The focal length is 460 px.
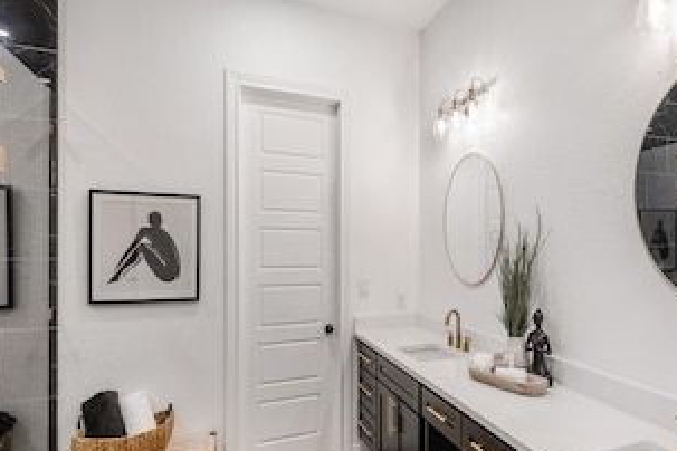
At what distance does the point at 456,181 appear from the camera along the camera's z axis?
2739 millimetres

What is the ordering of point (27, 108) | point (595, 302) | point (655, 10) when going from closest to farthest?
1. point (655, 10)
2. point (595, 302)
3. point (27, 108)

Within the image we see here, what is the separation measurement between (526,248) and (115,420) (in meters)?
2.26

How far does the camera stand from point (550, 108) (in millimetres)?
1923

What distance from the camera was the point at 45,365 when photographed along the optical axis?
110 inches

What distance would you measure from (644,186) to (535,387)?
2.79 feet

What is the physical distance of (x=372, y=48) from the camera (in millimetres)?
3289

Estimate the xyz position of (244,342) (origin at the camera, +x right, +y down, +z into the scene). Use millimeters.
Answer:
(-505, 752, 3030)

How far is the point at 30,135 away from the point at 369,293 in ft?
6.51

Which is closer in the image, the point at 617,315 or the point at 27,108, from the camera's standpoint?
the point at 617,315

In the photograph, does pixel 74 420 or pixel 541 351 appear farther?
pixel 74 420

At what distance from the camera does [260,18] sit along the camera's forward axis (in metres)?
3.15

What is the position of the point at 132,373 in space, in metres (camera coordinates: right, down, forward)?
(-1.07, 0.86, 2.88)

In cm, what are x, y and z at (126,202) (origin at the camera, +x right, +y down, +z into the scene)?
(-108, -10, 294)

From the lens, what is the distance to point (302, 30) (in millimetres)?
3195

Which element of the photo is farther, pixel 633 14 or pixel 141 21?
pixel 141 21

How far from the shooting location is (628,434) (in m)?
1.23

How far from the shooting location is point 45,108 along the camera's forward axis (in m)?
2.89

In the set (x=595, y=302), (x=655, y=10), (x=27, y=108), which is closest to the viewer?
(x=655, y=10)

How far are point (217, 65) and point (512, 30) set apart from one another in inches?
68.5

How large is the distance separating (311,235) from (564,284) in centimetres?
180

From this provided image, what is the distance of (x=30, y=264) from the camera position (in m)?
2.77

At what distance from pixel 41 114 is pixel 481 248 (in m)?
2.39
